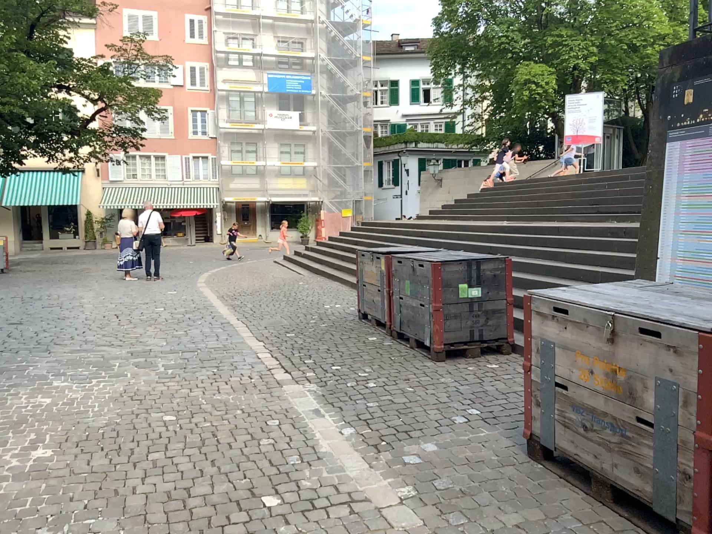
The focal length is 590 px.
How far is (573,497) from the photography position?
2982 mm

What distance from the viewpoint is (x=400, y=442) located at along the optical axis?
3.78 metres

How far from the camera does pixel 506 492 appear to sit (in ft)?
10.0

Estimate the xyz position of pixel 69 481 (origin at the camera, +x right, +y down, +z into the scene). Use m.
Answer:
(-1.53, 1.16, 3.23)

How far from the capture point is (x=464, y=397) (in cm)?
458

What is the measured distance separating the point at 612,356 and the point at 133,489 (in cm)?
249

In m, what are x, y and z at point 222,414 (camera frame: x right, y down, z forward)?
(-0.94, 1.09, 4.38)

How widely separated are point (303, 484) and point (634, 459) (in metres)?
1.66

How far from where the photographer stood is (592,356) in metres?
2.80

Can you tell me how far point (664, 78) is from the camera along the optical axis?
142 inches

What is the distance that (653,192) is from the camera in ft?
12.3

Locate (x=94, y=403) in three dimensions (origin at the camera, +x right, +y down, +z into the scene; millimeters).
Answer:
(-1984, 1056, 4605)

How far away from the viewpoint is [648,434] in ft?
8.27

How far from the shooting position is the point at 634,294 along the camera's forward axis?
297cm

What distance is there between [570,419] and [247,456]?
1882mm
